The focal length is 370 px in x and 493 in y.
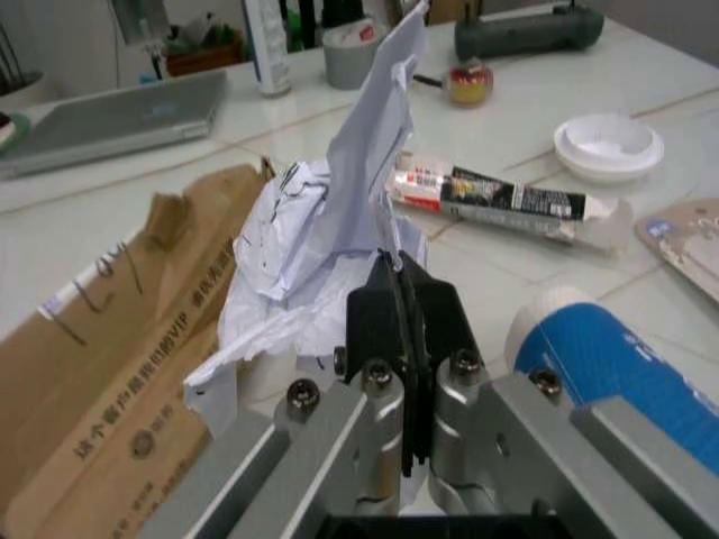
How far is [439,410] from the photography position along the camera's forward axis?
3.81 inches

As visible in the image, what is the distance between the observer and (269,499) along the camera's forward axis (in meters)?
0.062

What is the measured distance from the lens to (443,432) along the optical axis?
9.6 cm

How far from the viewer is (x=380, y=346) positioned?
0.340 feet

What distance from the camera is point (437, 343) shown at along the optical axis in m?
0.106
